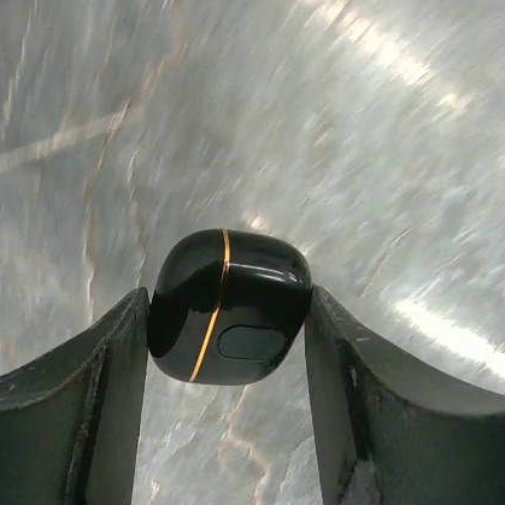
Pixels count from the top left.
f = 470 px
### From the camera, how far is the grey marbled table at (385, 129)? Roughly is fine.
Relative to the camera, the grey marbled table at (385, 129) sits at a depth of 20 centimeters.

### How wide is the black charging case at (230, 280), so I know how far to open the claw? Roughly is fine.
The real width of the black charging case at (230, 280) is roughly 4 centimeters.

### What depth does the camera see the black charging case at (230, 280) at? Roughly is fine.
From the look of it, the black charging case at (230, 280) is 12 centimeters from the camera.

